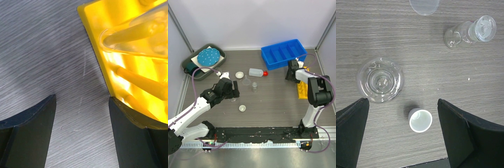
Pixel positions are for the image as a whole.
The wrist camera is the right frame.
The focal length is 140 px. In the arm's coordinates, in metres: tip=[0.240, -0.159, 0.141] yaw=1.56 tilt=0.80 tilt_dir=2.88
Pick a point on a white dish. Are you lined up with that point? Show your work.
White dish: pixel (420, 120)
Going straight down, the gripper lands at: (392, 91)
Gap right in the image: about 0.063 m
Gap up in the image: about -0.065 m
Image right, in the arm's axes = (cos(yaw), sin(yaw)) = (cos(1.56), sin(1.56)) = (0.011, 1.000)
Image up, in the arm's axes = (-sin(yaw), cos(yaw)) = (-1.000, 0.011)
Move = gap right * image right + gap up * image up = 0.063 * (0.011, 1.000) + (-0.065) * (-1.000, 0.011) = (0.066, 0.062) m
Goal = tip + move = (0.240, -0.159) + (0.066, 0.062) = (0.306, -0.097) m
Distance to move = sqrt(0.066^2 + 0.062^2) = 0.091 m
Lined up (within 0.02 m)? 0.091 >= 0.02, so no
